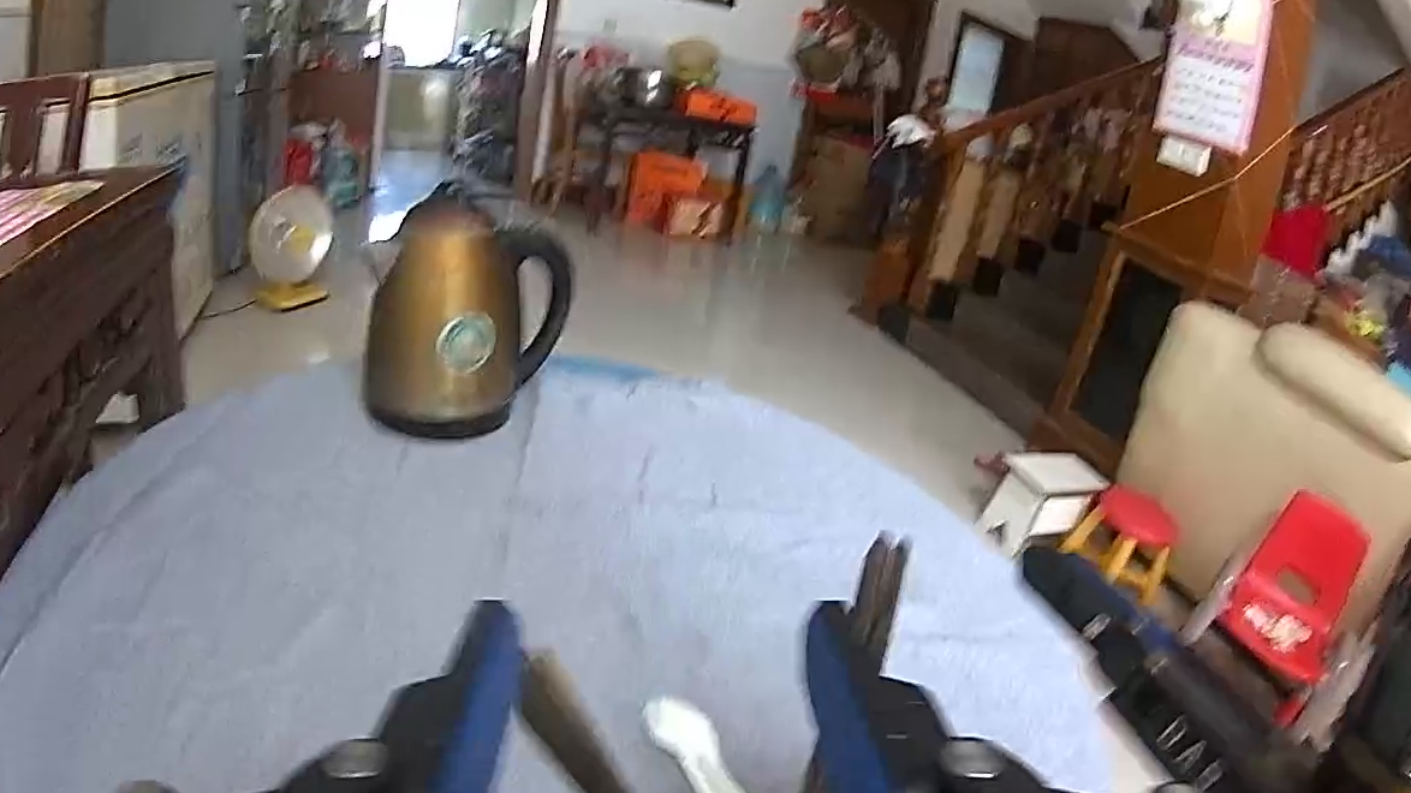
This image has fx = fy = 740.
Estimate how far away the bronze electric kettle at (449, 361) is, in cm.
66.7
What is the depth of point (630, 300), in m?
2.96
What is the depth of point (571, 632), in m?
0.48
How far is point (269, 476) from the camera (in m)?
0.57
